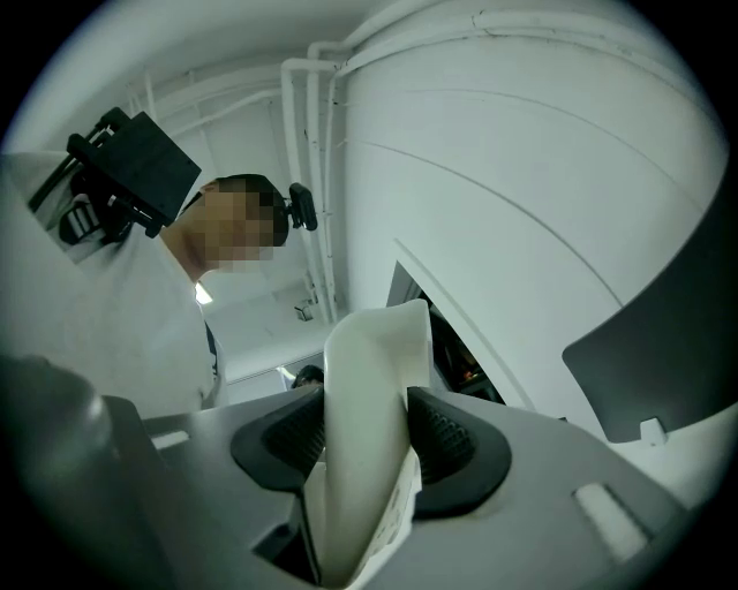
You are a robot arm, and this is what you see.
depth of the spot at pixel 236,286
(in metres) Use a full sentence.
The depth of the spot at pixel 236,286 is 2.4 m.
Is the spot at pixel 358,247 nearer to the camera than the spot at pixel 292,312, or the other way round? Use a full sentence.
Of the spot at pixel 292,312 and the spot at pixel 358,247, the lower depth value goes to the spot at pixel 358,247.
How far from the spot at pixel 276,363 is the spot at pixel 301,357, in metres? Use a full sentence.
The estimated distance from the spot at pixel 276,363 to the spot at pixel 301,357 is 0.4 m.
